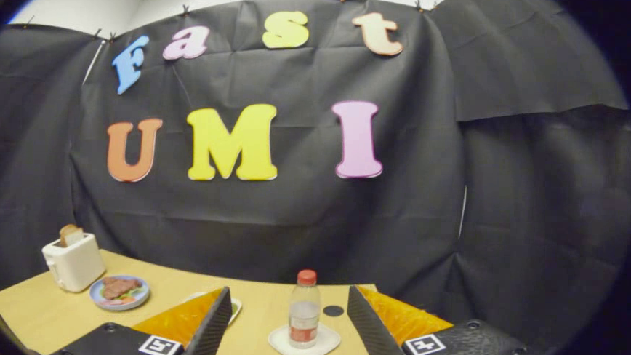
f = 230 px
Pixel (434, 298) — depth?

750 millimetres

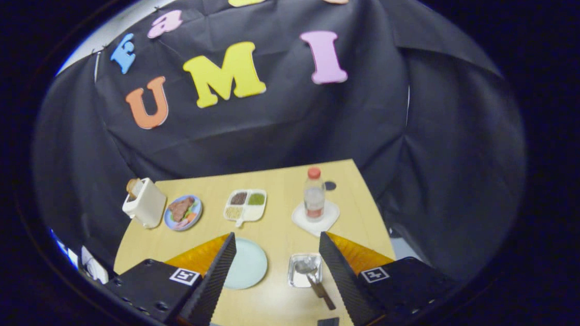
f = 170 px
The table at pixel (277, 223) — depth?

517 millimetres

